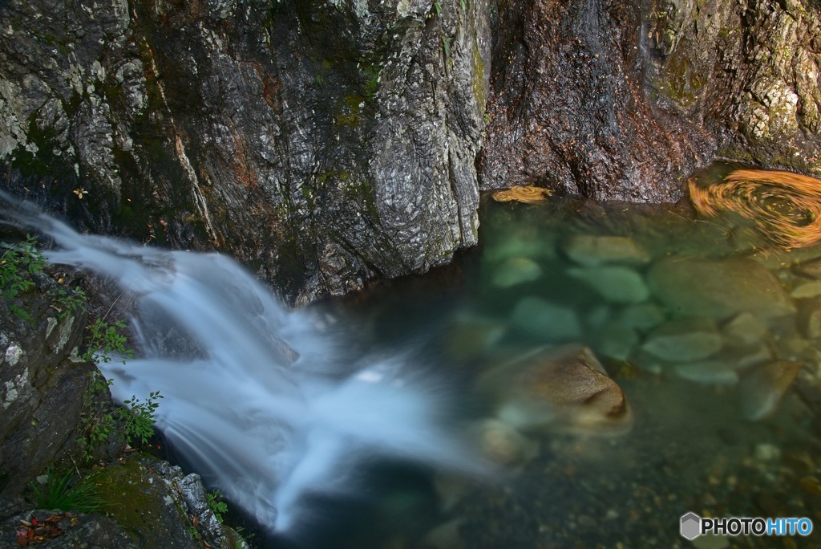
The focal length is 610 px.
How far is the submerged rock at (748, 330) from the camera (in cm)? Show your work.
Edges: (722, 329), (767, 329)
Real size ≈ 38.2 cm
Size in pixels = 767 − 722 = 45 px
Distance from the camera = focal length × real size / size in pixels = 610 × 38.2 / 45 = 517.8 cm
